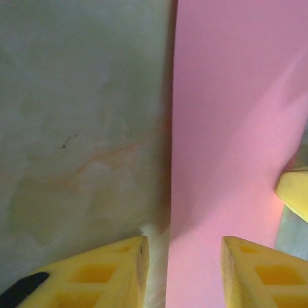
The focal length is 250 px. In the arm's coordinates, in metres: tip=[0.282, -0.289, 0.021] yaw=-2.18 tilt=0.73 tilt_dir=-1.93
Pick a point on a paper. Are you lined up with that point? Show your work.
Paper: at (246, 128)
Going straight down, the gripper lands at: (170, 222)
Offset right in the image ~ 0.043 m
Offset up in the image ~ 0.033 m
Image right, in the arm's axes = (cos(yaw), sin(yaw)) = (cos(-2.18), sin(-2.18)) = (-0.572, -0.820)
Image up, in the arm's axes = (-sin(yaw), cos(yaw)) = (0.820, -0.572)
Move = offset right * image right + offset up * image up = 0.043 * (-0.572, -0.820) + 0.033 * (0.820, -0.572) = (0.002, -0.054) m
New position = tip + move = (0.282, -0.289) + (0.002, -0.054) = (0.284, -0.343) m
Distance to move = sqrt(0.002**2 + (-0.054)**2) = 0.054 m
Lined up (within 0.02 m)? 0.054 >= 0.02, so no
